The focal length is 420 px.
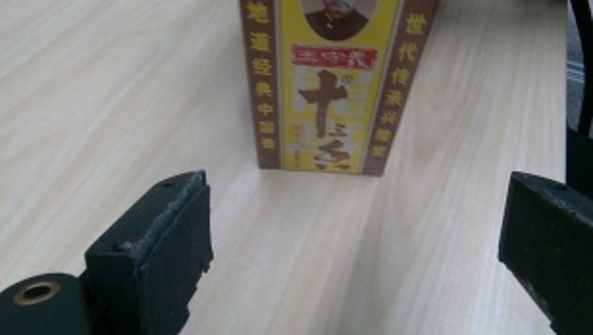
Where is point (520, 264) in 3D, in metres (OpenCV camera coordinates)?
(0.049, 0.021, 0.088)

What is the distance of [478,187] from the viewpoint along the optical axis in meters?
0.196

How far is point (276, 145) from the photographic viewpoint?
18.5 cm

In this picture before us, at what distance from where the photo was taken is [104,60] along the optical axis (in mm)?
242

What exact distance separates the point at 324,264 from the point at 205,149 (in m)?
0.082

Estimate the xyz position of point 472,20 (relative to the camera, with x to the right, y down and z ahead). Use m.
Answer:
(0.118, -0.099, 0.274)

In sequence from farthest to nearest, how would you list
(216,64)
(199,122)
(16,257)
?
(216,64) → (199,122) → (16,257)

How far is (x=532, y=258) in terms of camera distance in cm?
8.4

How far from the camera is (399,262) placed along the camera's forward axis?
17.2 centimetres

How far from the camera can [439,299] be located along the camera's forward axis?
0.164m

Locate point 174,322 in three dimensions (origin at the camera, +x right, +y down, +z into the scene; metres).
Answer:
(-0.023, 0.029, 0.079)

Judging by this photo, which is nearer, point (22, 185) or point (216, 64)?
point (22, 185)

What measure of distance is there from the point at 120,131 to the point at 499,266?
18.7 cm

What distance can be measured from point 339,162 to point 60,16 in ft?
0.664

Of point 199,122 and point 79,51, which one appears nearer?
point 199,122

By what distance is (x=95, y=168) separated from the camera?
0.650 ft

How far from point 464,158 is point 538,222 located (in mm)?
129

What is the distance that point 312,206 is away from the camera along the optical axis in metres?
0.187

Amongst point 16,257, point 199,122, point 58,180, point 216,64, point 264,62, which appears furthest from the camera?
point 216,64

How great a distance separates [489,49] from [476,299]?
16.6 cm

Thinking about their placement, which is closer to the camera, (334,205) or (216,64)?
(334,205)

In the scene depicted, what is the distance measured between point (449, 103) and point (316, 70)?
111mm

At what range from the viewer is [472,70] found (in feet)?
0.802
